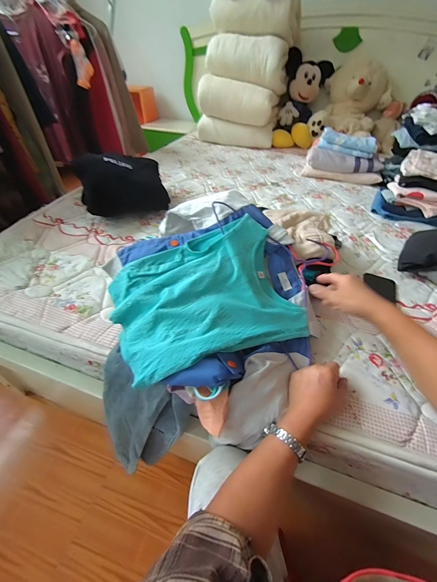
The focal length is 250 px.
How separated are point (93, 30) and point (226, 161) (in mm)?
792

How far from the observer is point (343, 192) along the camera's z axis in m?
1.154

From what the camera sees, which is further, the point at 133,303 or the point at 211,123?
the point at 211,123

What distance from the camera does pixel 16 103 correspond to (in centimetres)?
90.9

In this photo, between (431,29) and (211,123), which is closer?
(211,123)

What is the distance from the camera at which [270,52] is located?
4.425 feet

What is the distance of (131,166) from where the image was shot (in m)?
0.858

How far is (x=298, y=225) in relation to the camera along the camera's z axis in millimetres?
661

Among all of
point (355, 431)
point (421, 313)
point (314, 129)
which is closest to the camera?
point (355, 431)

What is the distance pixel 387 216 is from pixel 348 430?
87.3cm

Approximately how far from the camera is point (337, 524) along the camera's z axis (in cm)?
62.6

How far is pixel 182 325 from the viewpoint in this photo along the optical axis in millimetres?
440

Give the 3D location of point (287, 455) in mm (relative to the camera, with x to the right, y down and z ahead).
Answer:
(97, 233, 354)

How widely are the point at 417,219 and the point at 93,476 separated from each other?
1349mm

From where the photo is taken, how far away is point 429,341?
0.357 metres

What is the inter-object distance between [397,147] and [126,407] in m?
1.520

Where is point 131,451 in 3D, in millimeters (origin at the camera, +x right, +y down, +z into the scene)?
(-195, 361, 563)

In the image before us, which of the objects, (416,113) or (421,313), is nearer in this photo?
(421,313)

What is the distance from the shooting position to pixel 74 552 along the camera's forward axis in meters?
0.525

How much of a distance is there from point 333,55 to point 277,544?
2.514m

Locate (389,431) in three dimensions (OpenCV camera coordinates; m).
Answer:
(0.284, 0.234, 0.417)

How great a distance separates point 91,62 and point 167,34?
1.082m

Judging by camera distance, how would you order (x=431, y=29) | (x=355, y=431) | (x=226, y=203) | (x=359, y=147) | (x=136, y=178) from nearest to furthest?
1. (x=355, y=431)
2. (x=226, y=203)
3. (x=136, y=178)
4. (x=359, y=147)
5. (x=431, y=29)
